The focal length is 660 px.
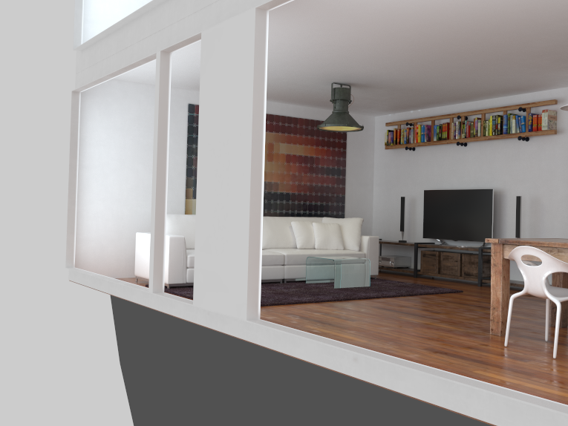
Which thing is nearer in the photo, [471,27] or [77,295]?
[471,27]

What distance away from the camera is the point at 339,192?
10.4 meters

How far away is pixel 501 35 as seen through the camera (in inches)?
226

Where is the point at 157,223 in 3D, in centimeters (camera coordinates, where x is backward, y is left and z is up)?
(-569, 109, -9)

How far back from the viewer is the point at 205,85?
496 centimetres

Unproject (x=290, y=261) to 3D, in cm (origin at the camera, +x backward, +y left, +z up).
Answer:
(-812, -8, -60)

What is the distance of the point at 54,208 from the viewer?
30.8 ft

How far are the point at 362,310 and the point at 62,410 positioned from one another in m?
4.41

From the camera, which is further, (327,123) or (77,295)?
(77,295)

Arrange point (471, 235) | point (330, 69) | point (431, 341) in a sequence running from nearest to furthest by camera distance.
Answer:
1. point (431, 341)
2. point (330, 69)
3. point (471, 235)

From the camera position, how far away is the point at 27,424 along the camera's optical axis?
26.0 feet

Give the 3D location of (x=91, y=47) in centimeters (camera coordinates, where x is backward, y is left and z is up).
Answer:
(-755, 220, 189)

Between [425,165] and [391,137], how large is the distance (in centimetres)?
73

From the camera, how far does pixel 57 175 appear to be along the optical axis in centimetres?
945

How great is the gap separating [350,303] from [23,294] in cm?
464

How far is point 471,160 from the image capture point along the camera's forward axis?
9.11 metres

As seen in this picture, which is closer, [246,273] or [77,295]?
[246,273]

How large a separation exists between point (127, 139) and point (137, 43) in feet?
7.30

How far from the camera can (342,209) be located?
10.4 metres

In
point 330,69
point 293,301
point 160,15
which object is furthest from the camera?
point 330,69

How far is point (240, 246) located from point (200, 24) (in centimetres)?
195

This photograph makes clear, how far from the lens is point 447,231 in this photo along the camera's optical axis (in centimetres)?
920

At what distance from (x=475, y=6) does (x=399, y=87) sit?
3.26 m
